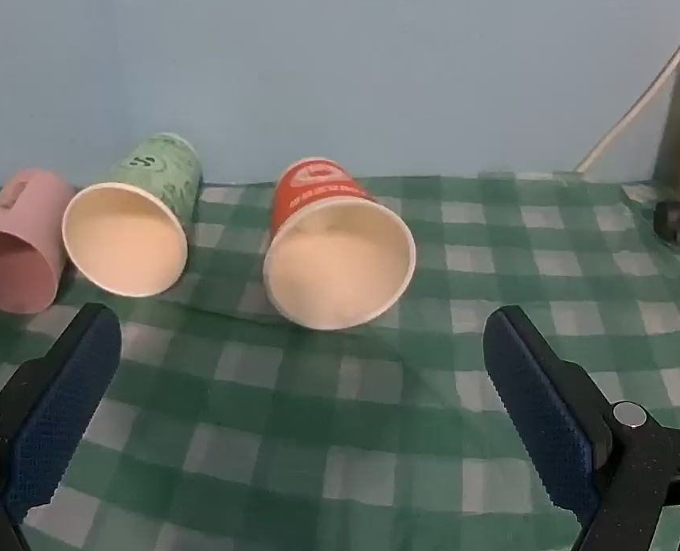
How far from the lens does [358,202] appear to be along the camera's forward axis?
0.262 metres

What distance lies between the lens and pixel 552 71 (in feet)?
1.184

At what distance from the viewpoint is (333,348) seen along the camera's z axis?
0.291m

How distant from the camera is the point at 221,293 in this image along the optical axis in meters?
0.324

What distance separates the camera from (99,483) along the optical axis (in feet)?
0.703

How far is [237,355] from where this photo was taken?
0.286 meters

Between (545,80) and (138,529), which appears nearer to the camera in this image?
(138,529)

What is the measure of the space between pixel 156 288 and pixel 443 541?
235 millimetres

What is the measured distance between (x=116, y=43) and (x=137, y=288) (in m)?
0.204

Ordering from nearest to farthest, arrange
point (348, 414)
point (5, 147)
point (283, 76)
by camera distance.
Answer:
point (348, 414) → point (283, 76) → point (5, 147)

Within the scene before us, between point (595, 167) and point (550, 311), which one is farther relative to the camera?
point (595, 167)

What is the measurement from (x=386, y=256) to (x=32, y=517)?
25.1 cm

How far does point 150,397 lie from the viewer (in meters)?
0.258

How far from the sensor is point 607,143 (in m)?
0.401

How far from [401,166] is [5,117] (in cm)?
38.3

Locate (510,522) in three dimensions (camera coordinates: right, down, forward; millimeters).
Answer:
(81, 121, 204)

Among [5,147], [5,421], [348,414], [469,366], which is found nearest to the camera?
[5,421]

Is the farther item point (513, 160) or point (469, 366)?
point (513, 160)

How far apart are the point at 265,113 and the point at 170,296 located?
6.77 inches

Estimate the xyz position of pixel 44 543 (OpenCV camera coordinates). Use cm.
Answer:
(-13.6, 14.0, 18.3)

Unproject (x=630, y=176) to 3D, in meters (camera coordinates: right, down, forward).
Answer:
(0.291, -0.084, 0.423)

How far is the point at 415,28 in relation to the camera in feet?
1.117

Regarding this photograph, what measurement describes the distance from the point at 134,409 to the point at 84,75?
0.288m
